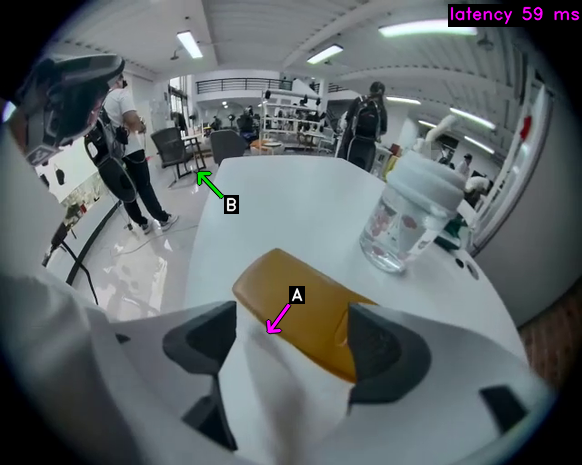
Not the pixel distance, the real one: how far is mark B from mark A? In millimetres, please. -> about 3288 mm
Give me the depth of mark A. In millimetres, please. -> about 115 mm
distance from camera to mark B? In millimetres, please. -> about 2416 mm
